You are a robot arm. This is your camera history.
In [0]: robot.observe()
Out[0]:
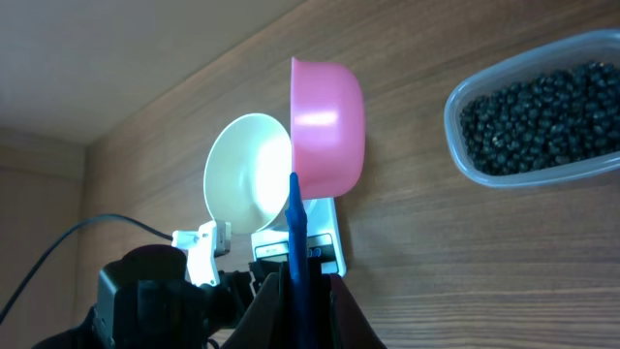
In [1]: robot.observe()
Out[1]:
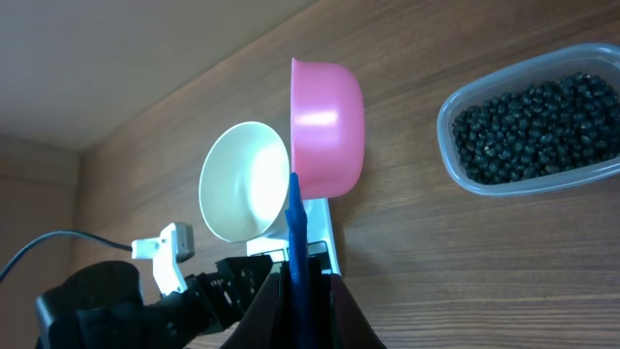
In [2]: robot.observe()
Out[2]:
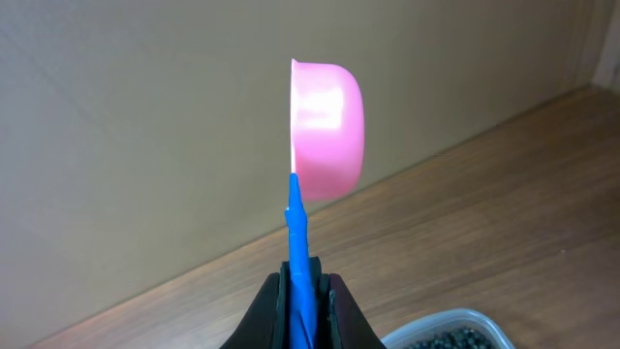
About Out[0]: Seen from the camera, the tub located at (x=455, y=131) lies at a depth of 12.6 in.
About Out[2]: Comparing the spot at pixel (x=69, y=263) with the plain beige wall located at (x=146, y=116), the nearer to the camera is the plain beige wall located at (x=146, y=116).
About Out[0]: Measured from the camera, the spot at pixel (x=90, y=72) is 26.4 in away.
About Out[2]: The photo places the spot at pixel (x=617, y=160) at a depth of 18.7 in.
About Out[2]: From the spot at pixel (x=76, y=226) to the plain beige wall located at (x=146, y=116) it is 10.6 in.
